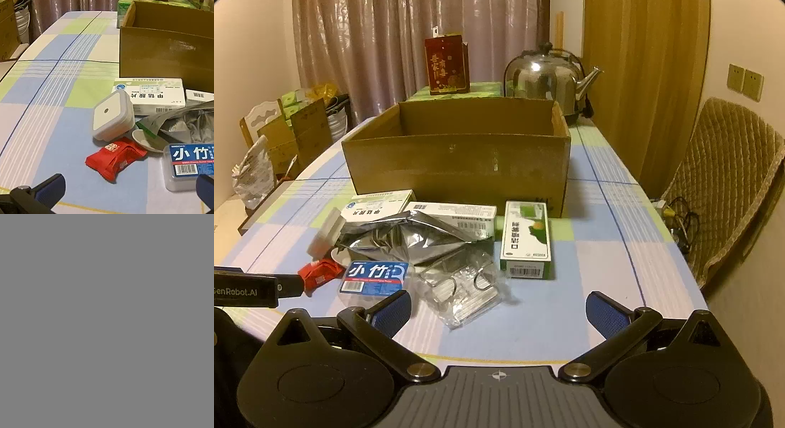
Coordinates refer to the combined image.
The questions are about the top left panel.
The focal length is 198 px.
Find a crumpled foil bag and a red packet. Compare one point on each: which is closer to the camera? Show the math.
Crumpled foil bag: pixel (202, 123), depth ~ 26.8 cm
Red packet: pixel (115, 162), depth ~ 24.3 cm
Comparison: 24.3 < 26.8
Closer: red packet
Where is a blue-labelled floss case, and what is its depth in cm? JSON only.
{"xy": [198, 162], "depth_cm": 23.1}
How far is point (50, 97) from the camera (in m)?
0.347
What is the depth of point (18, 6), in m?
1.073
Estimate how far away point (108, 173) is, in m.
0.237
